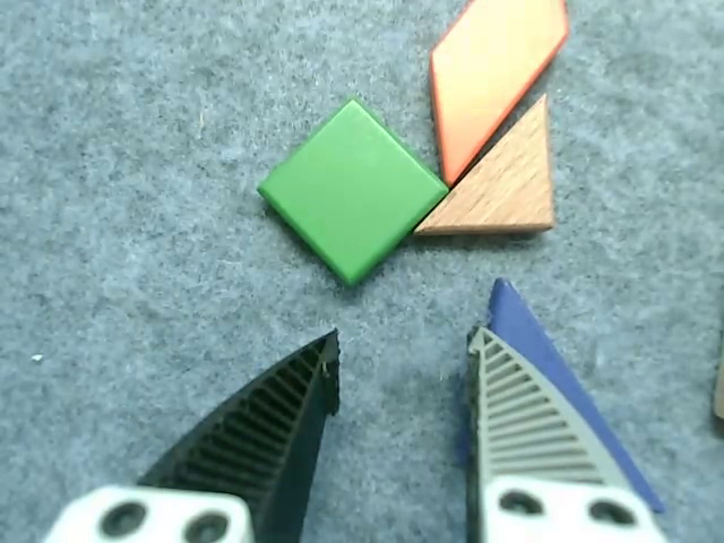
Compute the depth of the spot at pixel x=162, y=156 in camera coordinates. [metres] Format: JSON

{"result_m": 0.140}

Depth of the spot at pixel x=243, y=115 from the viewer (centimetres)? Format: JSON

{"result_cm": 14.0}

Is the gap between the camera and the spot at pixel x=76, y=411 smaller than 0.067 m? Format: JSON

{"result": false}

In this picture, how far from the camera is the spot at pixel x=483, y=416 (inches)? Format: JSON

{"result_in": 3.6}

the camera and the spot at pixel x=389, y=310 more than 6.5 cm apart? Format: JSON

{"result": true}

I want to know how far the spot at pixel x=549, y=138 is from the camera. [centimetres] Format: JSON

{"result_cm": 13.7}

